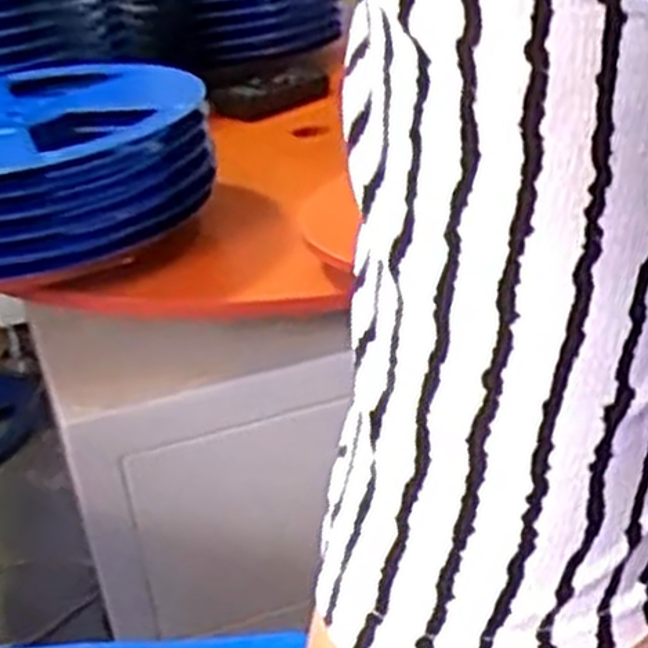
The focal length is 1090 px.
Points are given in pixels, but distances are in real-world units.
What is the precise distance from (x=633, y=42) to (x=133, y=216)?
0.740 metres

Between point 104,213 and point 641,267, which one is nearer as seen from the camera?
point 641,267

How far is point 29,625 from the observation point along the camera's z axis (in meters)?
1.367

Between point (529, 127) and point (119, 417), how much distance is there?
759mm

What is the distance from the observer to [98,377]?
3.031 feet

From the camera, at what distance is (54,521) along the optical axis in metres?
1.468

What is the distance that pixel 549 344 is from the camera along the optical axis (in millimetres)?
204

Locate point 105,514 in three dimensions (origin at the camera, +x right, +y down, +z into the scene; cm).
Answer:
(-18.9, 16.5, 92.9)

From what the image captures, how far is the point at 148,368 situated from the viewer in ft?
3.084

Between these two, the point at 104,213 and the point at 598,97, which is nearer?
the point at 598,97

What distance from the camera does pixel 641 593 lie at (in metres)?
0.231

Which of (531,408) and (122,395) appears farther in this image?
(122,395)

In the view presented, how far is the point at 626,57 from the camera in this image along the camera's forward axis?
0.194 metres

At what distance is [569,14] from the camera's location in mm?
193

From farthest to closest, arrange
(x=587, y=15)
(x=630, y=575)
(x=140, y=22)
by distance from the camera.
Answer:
(x=140, y=22) > (x=630, y=575) > (x=587, y=15)

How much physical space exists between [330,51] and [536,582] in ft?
4.120

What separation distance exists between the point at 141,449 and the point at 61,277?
0.168 m

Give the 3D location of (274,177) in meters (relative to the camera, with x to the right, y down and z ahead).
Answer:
(-0.058, -0.169, 1.274)

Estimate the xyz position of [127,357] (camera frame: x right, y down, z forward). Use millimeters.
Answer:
(-169, 29, 936)

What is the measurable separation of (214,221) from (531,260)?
38.64 inches

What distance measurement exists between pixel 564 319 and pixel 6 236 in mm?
725

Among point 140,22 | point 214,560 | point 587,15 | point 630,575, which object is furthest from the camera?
point 140,22

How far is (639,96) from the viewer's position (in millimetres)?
196
